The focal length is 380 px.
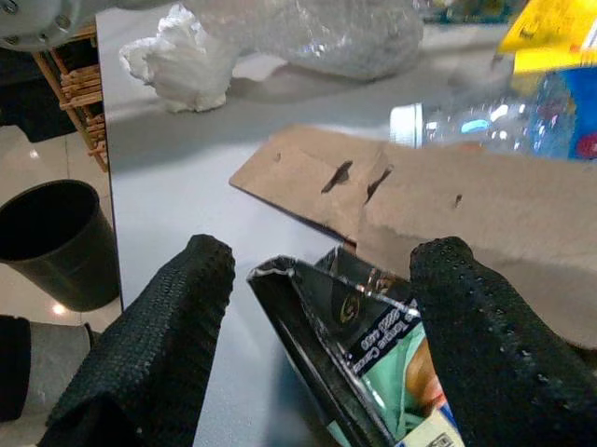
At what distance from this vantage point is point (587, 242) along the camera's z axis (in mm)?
100

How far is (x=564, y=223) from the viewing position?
0.106m

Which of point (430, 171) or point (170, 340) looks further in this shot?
point (430, 171)

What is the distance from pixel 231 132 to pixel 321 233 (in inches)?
3.53

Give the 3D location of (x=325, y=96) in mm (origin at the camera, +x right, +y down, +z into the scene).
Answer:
(17, -75, 229)

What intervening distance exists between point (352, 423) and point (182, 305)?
0.202 ft

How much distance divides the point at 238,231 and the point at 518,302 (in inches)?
4.65

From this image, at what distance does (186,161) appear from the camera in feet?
0.656

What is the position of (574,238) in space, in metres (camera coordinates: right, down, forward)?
(0.076, 0.006, 0.102)

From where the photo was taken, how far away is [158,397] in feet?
0.192

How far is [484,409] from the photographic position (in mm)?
63

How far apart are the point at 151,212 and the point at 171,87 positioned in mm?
82

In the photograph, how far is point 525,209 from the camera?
0.375 feet

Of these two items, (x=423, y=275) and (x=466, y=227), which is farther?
(x=466, y=227)

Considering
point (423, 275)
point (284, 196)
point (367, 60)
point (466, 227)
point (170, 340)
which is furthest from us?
point (367, 60)

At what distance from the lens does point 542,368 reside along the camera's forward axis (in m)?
0.056

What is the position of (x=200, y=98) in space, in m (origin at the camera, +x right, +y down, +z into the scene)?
(-0.057, -0.071, 0.222)

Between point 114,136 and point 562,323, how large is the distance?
225 mm

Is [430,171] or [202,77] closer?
[430,171]

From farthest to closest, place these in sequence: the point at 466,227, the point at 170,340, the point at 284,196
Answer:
the point at 284,196, the point at 466,227, the point at 170,340

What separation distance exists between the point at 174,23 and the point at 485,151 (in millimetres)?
176

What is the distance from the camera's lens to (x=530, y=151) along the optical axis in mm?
150

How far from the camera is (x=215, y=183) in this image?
187mm
